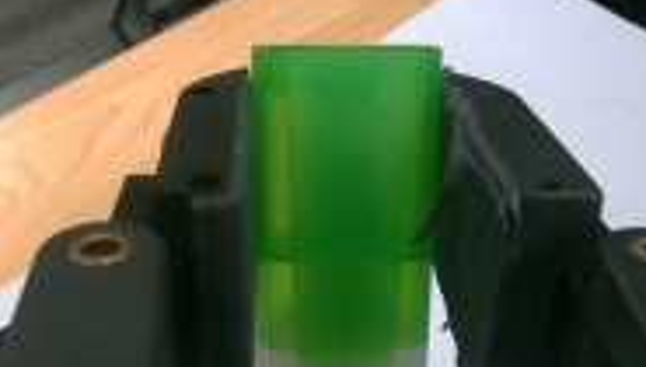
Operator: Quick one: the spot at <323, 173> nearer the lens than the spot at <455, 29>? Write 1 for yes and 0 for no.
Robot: 1
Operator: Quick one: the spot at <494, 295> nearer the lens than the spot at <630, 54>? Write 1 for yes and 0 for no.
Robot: 1
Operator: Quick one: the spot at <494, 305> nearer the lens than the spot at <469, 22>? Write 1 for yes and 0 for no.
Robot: 1
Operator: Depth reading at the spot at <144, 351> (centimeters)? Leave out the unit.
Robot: 6.3
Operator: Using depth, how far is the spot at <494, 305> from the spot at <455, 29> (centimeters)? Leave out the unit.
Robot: 37.6
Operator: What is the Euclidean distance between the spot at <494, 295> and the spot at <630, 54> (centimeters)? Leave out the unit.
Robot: 40.3
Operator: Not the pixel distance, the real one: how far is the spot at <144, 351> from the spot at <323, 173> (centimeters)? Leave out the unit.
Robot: 4.0
